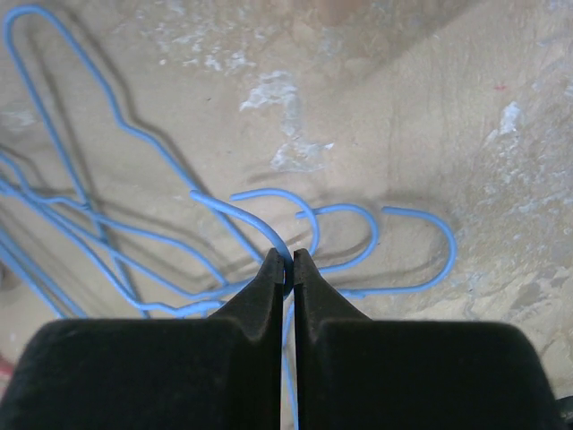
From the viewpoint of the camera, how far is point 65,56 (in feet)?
0.64

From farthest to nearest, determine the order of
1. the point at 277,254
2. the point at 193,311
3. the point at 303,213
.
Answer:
1. the point at 193,311
2. the point at 303,213
3. the point at 277,254

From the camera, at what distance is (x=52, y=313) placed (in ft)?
0.91

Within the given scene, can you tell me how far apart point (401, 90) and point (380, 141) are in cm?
2.8

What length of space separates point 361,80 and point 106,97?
145 millimetres

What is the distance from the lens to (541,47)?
0.550 feet

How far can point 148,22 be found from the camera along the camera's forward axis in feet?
0.60

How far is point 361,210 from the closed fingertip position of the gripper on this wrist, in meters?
0.08

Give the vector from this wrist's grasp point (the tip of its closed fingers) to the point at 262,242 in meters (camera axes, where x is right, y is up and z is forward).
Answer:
(-0.018, 0.001, 0.079)

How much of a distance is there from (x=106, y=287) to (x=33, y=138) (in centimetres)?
11.2

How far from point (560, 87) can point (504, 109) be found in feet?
0.09

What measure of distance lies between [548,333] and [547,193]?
0.10 m

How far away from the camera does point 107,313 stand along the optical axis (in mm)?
269

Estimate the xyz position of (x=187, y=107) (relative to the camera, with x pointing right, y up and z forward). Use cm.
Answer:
(-6.0, 6.4, 20.0)

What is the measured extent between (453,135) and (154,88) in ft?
0.55

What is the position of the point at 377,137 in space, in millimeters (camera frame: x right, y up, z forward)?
(47, 45, 194)

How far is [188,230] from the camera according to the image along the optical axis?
0.23m

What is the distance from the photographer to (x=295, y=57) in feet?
0.60

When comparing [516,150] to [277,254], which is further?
[516,150]

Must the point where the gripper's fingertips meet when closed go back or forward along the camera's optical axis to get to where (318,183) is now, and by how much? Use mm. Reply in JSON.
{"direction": "forward", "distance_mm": 58}

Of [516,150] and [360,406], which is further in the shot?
[516,150]

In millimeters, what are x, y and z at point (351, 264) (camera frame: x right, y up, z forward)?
(38, -29, 225)

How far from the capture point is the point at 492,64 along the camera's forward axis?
0.17 metres

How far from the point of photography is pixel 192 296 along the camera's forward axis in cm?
25.1

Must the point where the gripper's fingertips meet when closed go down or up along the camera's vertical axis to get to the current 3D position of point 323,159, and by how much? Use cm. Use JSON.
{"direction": "up", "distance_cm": 5.0}

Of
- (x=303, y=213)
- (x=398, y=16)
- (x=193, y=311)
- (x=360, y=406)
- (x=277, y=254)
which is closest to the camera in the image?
(x=360, y=406)

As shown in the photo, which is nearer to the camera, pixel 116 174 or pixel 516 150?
pixel 516 150
